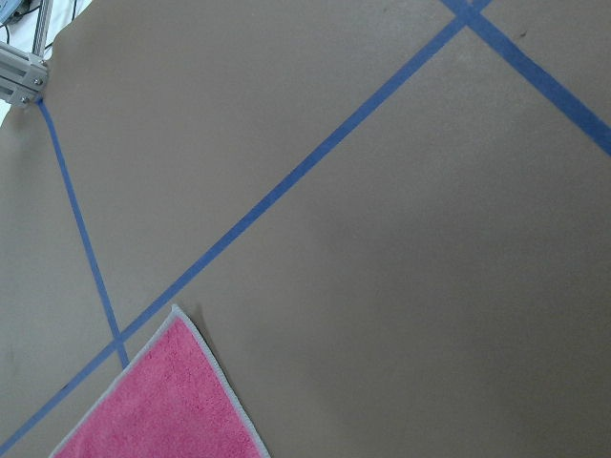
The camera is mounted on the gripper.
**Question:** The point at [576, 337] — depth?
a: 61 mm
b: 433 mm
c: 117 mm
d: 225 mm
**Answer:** d

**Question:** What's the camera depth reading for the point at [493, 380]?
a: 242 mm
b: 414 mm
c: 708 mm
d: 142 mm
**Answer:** a

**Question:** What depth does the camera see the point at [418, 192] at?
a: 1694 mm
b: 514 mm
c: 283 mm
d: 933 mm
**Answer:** c

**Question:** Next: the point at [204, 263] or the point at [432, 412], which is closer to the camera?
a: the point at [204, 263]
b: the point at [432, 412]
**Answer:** b

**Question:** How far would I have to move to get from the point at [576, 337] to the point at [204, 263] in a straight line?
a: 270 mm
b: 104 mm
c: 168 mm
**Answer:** a

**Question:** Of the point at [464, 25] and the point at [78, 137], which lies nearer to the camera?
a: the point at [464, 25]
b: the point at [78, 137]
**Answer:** a

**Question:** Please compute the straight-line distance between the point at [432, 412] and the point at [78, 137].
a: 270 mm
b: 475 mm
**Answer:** b

